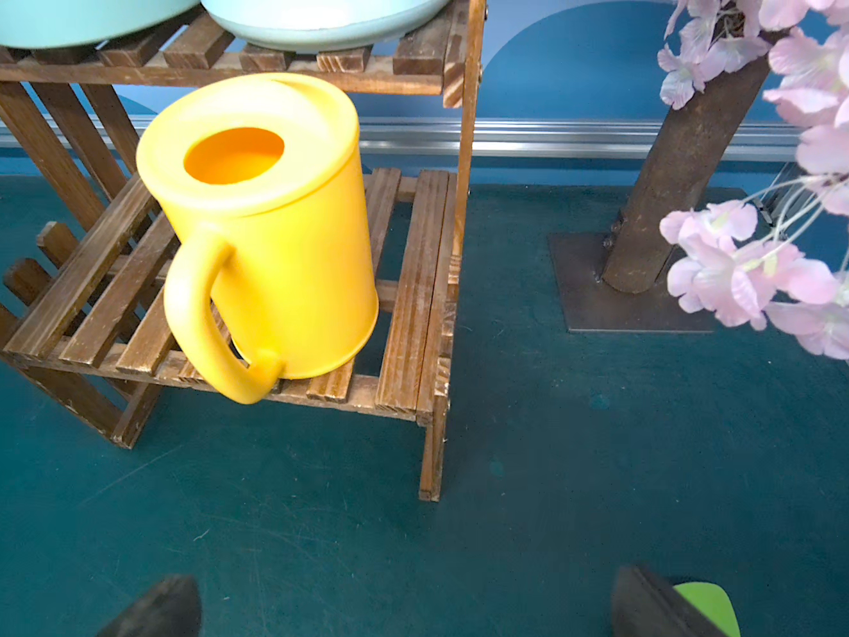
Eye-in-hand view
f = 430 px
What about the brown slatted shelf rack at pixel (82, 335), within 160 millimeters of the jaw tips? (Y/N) N
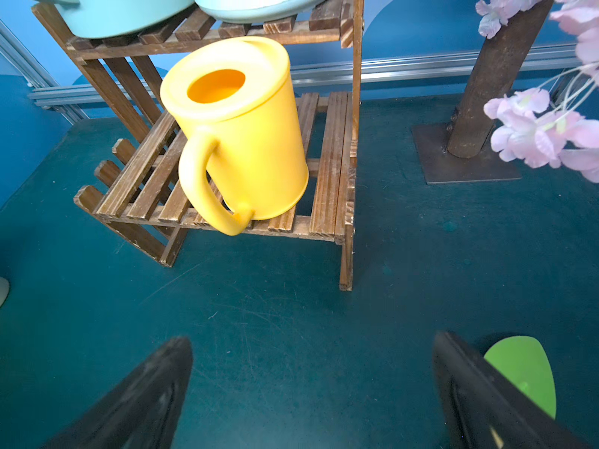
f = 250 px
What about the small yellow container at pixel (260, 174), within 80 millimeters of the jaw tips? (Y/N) N
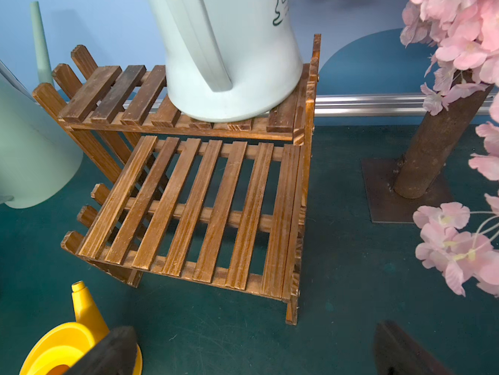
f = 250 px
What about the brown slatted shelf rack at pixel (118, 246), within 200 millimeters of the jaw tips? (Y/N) N
